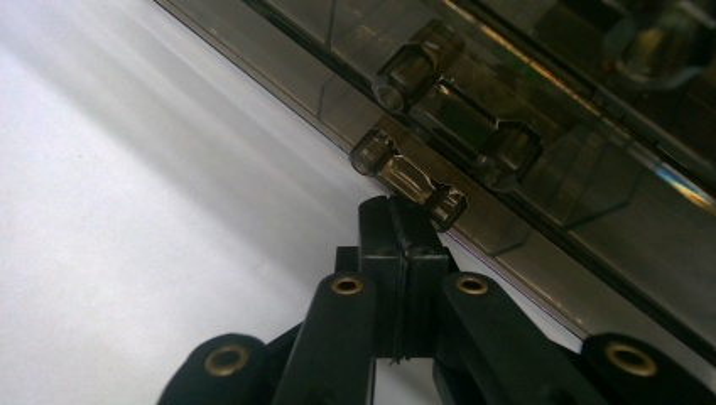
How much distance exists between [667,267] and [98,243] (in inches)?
5.48

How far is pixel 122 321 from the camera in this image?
0.320 feet

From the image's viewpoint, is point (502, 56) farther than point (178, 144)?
No

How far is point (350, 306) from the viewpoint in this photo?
6.3cm

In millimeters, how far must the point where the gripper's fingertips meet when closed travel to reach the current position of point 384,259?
39

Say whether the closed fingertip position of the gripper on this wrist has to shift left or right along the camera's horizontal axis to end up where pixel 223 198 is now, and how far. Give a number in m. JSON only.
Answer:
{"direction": "left", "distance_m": 0.050}

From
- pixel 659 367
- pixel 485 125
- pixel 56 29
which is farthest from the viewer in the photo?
pixel 56 29

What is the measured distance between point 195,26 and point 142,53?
0.065 ft

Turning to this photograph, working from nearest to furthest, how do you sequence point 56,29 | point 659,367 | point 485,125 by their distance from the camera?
point 659,367
point 485,125
point 56,29

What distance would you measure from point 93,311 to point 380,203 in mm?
82

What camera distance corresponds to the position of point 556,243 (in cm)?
8.9

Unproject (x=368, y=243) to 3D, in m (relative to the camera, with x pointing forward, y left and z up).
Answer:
(0.077, -0.003, -0.008)

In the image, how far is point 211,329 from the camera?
100mm

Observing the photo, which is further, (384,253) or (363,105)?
(363,105)

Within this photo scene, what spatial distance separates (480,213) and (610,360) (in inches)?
1.79

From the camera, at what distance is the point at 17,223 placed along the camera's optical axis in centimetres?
10.1

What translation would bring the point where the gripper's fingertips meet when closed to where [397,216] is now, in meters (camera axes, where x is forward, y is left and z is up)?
(-0.026, -0.001, 0.005)

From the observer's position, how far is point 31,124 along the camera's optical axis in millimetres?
110

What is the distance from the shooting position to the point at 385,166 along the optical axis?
9.7 cm

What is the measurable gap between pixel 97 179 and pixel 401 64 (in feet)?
0.313

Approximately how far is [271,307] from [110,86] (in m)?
0.088

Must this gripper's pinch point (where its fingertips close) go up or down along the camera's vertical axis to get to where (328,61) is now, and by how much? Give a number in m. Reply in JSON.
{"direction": "up", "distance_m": 0.045}

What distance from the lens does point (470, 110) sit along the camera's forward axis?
0.241ft

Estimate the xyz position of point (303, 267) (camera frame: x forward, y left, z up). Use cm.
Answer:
(11.0, 1.6, -1.9)

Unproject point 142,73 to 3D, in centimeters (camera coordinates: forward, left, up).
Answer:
(12.1, 7.1, 4.3)

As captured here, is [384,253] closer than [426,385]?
Yes

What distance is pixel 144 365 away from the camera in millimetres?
95
